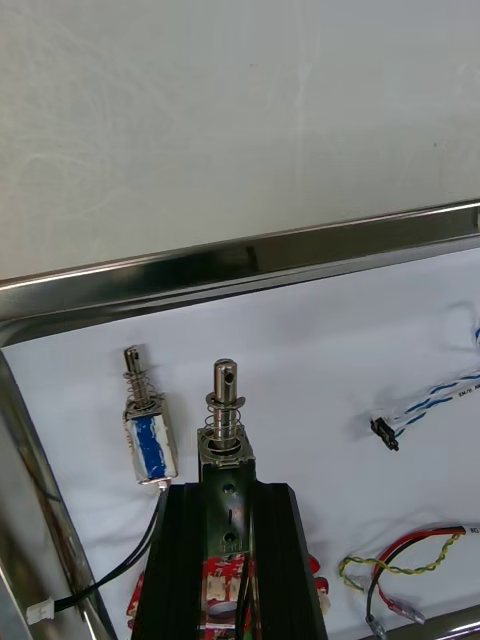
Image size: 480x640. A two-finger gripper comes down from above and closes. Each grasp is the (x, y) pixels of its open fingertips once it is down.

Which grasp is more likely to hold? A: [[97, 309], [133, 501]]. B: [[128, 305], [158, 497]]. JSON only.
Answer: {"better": "B", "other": "slips"}

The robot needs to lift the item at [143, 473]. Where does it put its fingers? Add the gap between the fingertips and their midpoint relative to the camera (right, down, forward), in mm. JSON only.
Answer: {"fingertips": [[96, 419], [194, 398]], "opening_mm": 38, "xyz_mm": [-33, 38, 153]}

